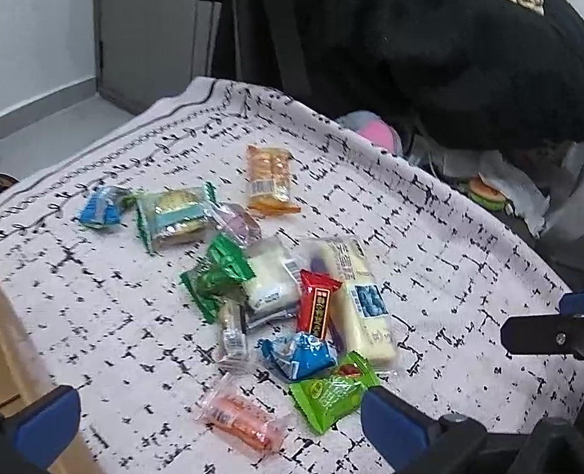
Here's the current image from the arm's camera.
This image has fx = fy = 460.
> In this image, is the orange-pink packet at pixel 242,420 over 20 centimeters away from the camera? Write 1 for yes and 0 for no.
1
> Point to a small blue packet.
99,208
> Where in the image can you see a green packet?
333,392
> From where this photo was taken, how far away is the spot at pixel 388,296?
Measured from the camera, the spot at pixel 388,296 is 39.7 centimeters away.
